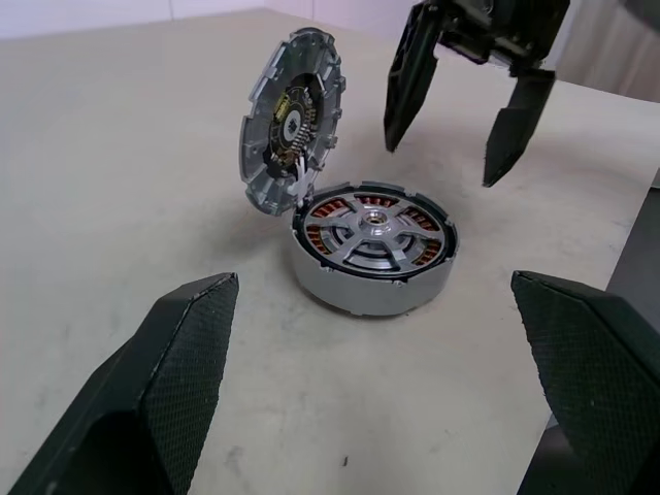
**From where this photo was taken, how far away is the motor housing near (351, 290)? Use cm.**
19.7cm

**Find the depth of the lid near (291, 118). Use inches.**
7.8in

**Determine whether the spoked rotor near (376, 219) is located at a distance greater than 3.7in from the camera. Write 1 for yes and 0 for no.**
1

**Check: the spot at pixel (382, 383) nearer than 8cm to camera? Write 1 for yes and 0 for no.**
0

